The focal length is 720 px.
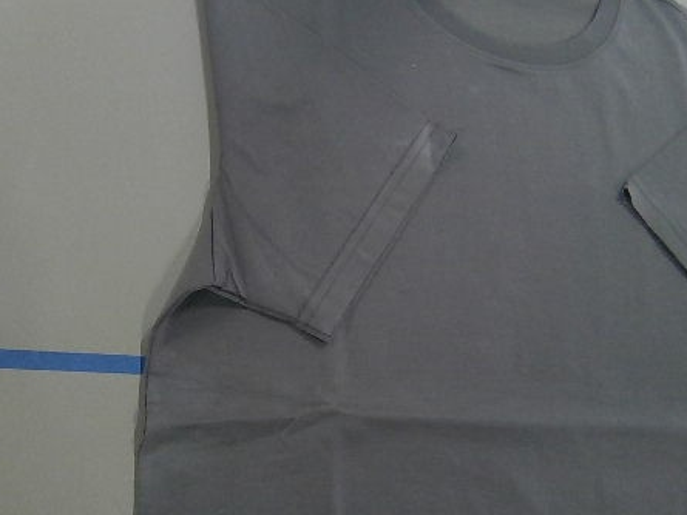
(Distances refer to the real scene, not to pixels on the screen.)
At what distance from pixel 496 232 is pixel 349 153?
0.354 ft

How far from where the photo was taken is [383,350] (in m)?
0.422

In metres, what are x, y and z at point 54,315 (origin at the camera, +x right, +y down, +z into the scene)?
(-0.154, 0.031, 0.373)

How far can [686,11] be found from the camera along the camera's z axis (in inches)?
23.57

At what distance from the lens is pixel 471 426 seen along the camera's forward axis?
423 mm

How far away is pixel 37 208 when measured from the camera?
389 millimetres

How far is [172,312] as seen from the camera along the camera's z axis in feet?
1.278

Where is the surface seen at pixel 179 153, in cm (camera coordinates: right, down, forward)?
(-9.7, -6.2, 42.6)

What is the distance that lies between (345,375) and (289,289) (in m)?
0.059

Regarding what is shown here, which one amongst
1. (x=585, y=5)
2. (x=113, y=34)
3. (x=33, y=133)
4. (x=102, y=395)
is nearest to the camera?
(x=102, y=395)

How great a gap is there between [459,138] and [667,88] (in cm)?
18.8

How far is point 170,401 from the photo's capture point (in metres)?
0.375

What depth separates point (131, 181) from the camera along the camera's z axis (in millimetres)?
411

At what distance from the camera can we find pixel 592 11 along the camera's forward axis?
1.859 ft

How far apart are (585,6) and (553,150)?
0.440 feet

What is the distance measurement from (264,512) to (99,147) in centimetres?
22.6

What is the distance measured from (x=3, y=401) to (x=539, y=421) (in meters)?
0.304

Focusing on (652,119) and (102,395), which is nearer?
(102,395)

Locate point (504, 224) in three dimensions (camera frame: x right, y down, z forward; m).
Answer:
(0.104, -0.021, 0.477)

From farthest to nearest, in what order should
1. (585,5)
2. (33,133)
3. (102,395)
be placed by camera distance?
(585,5) → (33,133) → (102,395)

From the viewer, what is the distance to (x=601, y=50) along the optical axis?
55.6cm

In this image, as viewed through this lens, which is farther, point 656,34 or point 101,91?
point 656,34

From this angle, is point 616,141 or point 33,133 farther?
point 616,141
